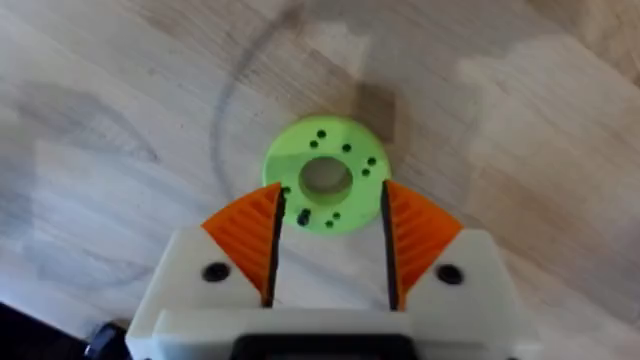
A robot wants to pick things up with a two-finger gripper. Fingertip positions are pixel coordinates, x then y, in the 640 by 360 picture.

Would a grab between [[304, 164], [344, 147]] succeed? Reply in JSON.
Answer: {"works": false, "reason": "too_narrow"}

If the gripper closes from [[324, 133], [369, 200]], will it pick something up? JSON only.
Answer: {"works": false, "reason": "too_narrow"}

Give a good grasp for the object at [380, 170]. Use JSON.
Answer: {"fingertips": [[262, 158], [383, 192]]}

